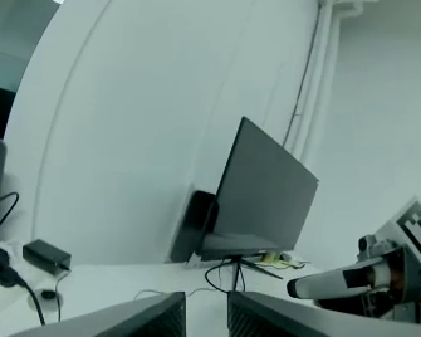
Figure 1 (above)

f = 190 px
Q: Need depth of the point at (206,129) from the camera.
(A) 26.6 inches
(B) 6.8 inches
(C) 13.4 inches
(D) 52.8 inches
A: (A)
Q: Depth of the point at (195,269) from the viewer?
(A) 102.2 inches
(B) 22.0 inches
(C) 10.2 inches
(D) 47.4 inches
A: (B)
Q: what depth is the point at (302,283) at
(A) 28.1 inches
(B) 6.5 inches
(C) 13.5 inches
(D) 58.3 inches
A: (B)
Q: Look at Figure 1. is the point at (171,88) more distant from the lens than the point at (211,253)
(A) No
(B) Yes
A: (B)
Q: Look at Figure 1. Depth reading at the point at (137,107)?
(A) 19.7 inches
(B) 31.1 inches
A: (A)
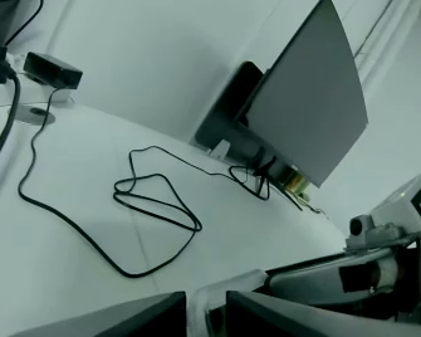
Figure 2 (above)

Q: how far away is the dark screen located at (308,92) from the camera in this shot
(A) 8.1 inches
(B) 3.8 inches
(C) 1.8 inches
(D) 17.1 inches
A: (D)
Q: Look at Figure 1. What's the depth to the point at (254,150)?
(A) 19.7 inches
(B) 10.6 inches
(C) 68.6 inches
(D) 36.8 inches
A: (A)
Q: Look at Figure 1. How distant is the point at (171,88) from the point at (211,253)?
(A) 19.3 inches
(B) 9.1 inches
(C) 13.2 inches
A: (A)
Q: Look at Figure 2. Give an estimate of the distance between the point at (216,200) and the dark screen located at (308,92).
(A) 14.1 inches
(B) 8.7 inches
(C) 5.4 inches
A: (A)
